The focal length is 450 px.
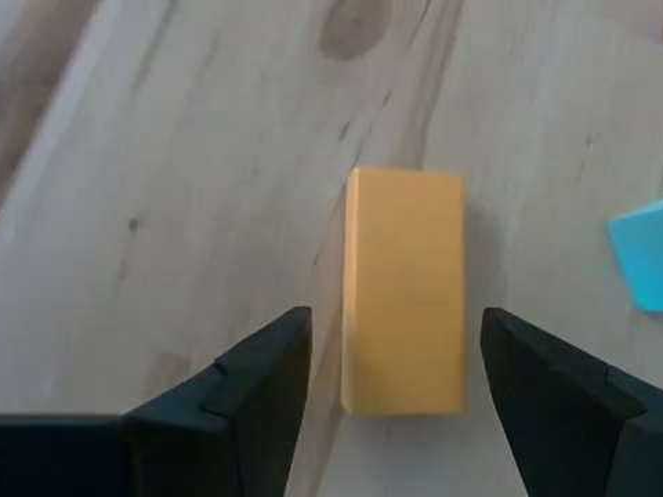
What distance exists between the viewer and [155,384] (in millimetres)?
115

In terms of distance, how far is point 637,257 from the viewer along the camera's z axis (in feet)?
0.406

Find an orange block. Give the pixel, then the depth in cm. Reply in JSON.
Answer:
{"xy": [402, 291], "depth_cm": 10.9}

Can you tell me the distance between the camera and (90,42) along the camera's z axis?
0.407 ft

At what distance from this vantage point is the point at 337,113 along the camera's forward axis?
128 mm

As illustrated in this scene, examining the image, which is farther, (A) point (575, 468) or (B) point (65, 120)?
(B) point (65, 120)

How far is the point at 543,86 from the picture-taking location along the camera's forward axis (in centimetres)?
13.6

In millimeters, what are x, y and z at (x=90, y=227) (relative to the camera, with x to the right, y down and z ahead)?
(-61, -5, 118)

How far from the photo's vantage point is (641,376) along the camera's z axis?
0.420 feet

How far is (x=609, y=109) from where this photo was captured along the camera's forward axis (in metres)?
0.137

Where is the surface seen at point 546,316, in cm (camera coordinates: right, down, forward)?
(6.3, 2.0, 12.7)

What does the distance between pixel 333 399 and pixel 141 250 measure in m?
0.063

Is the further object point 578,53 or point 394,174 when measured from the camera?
point 578,53

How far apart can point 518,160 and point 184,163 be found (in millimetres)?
96

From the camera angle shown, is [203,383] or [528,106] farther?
[528,106]

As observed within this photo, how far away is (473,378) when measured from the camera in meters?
0.123

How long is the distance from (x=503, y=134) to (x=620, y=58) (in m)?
0.051

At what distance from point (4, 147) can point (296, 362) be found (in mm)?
94
